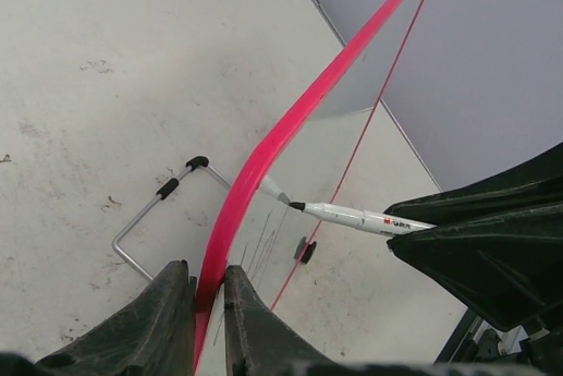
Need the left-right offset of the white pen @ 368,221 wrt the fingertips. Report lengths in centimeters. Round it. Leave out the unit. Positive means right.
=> 7
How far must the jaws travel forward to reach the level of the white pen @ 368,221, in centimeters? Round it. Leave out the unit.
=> 6
